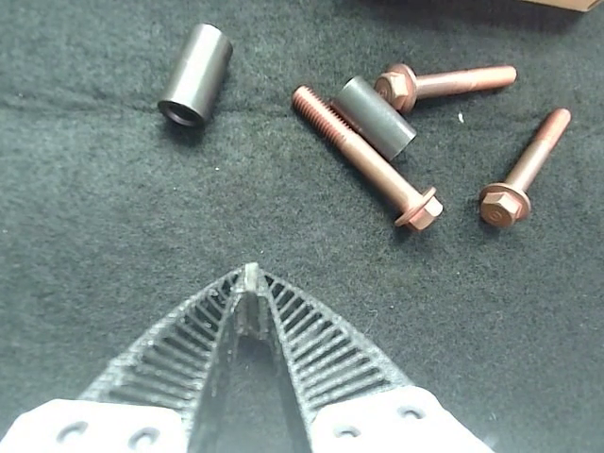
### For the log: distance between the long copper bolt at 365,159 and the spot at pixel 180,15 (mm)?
93 millimeters

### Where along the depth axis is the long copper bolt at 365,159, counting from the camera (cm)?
16.4 centimeters

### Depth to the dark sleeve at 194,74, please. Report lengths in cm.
14.9 centimeters

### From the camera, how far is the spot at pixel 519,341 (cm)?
17.5 centimeters

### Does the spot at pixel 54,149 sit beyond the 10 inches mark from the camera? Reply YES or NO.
NO

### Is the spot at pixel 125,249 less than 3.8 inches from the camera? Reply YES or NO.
NO

